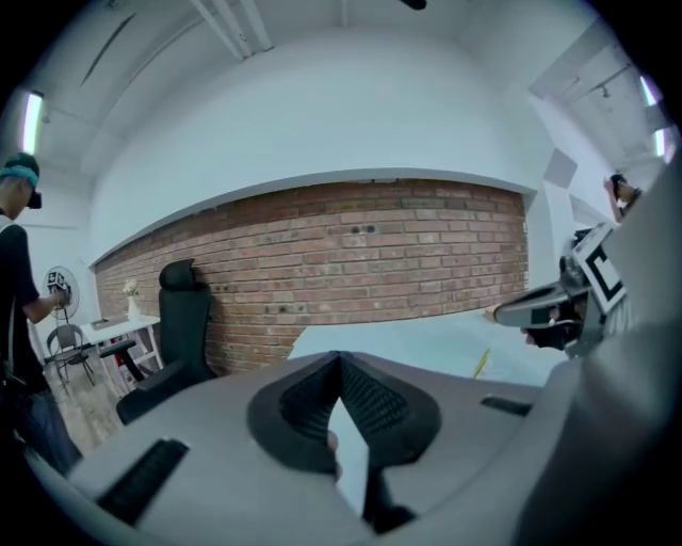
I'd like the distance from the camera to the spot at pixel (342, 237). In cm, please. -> 72.6 centimeters or so.
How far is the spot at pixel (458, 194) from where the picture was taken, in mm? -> 679 millimeters from the camera.
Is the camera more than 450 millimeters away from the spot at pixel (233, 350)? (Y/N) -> Y
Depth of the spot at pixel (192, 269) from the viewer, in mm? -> Depth: 771 millimeters.
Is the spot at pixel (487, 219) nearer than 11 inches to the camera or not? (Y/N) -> N
